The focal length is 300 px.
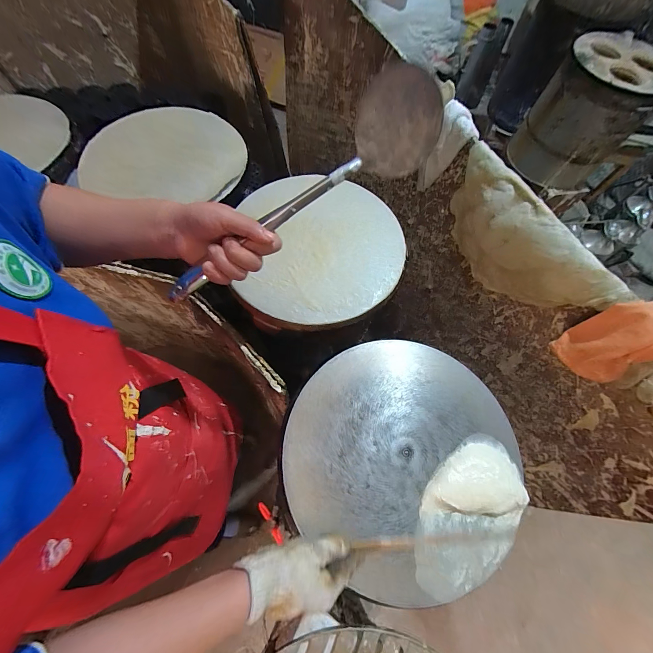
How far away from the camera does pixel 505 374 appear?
0.741 metres

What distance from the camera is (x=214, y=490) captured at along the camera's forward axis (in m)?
0.663

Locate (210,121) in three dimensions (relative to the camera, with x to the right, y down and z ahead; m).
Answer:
(-0.308, -0.544, 0.809)

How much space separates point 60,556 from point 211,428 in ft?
1.391

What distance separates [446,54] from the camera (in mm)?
2129

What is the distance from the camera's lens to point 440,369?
1.818 ft

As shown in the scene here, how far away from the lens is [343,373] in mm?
538

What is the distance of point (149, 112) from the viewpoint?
80.2 cm

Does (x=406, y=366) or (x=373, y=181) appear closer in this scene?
(x=406, y=366)

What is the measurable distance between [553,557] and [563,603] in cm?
16.4

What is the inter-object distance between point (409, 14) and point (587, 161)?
1547 mm

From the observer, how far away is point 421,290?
3.073 feet

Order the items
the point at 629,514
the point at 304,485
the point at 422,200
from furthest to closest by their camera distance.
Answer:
the point at 422,200 > the point at 629,514 > the point at 304,485

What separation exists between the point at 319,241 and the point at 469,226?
1.064ft

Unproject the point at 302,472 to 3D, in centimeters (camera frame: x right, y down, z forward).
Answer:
(-3.7, 22.8, 47.6)

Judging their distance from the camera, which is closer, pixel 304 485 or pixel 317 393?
pixel 304 485

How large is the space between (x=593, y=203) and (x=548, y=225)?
2.099 meters

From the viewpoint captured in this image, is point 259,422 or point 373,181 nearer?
point 373,181

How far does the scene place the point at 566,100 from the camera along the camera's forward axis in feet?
3.786

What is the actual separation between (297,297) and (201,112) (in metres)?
0.621

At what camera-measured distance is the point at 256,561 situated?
348 millimetres

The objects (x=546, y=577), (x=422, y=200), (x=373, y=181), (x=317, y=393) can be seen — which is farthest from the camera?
(x=546, y=577)

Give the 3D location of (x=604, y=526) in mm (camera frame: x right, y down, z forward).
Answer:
(1075, 775, 1178)
